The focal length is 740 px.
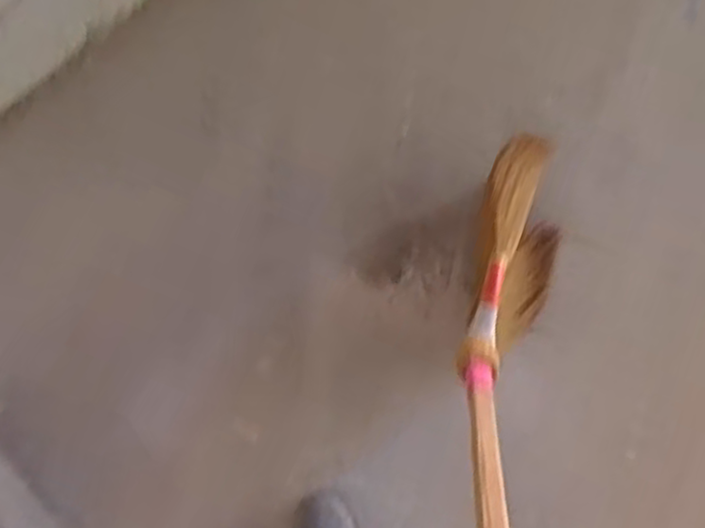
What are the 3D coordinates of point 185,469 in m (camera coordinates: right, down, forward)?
(-0.237, 0.293, 1.157)

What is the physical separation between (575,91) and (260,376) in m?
0.685

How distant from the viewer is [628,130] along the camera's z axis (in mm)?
1180

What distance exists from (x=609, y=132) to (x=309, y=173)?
1.649ft

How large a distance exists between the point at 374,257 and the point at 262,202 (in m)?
0.200

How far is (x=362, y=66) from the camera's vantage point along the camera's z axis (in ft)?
3.788

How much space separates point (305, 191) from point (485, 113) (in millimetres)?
320

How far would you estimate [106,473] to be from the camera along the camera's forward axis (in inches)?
45.62

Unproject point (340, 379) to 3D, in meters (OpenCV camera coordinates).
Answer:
(-0.013, 0.171, 1.171)

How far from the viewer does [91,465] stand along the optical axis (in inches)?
45.84

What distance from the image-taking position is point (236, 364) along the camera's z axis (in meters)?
1.182

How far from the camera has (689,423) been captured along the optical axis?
3.638ft

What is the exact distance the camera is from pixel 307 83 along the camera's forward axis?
3.822ft

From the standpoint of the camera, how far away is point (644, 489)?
111.0 centimetres

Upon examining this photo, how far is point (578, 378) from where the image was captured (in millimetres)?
1139

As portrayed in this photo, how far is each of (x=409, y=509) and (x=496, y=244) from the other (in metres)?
0.453

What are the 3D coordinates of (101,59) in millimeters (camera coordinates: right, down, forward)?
(-393, -331, 1185)

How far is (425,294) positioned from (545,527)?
385 mm
